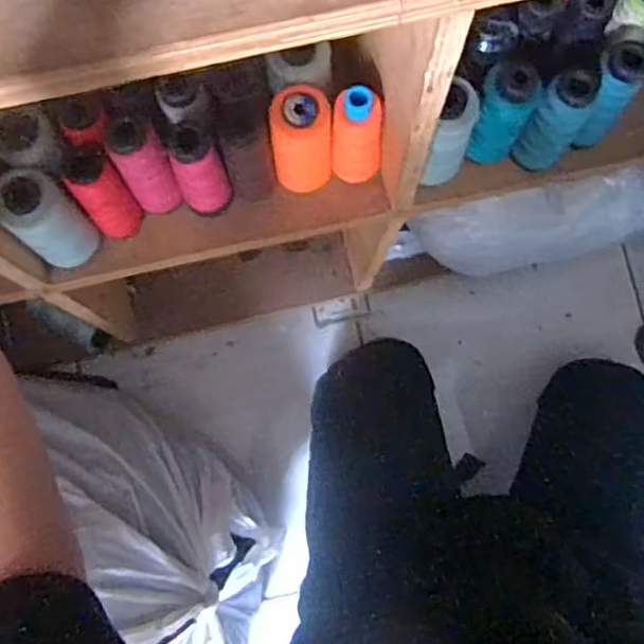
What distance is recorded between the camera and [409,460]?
2.517ft

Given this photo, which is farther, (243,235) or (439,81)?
(243,235)

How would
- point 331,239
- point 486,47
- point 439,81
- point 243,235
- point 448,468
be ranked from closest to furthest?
point 439,81
point 486,47
point 243,235
point 448,468
point 331,239

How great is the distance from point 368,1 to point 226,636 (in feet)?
2.28

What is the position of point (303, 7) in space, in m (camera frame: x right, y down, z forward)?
(-0.009, -0.153, 0.332)

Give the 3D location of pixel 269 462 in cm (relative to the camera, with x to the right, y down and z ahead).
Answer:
(-7.7, 20.5, 99.6)

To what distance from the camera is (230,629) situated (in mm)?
788

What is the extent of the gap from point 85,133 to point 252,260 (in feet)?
1.42

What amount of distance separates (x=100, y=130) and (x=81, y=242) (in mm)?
105

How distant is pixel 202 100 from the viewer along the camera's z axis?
0.55 m

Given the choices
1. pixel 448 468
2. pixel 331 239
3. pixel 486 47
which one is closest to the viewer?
pixel 486 47

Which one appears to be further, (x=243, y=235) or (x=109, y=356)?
(x=109, y=356)

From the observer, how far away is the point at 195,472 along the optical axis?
0.82 m

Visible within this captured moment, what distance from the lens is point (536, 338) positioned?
100.1 centimetres

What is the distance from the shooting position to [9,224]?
1.716 feet

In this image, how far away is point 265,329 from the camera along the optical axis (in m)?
0.99

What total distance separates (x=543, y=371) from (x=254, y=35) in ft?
2.59

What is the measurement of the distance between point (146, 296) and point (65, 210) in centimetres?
40.4

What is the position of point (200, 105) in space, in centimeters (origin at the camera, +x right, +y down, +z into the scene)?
(-9.8, -17.5, 55.0)

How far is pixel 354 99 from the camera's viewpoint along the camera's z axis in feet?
1.75

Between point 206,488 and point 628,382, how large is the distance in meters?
0.53

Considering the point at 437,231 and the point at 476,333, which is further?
the point at 476,333

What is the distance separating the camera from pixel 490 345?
39.79 inches
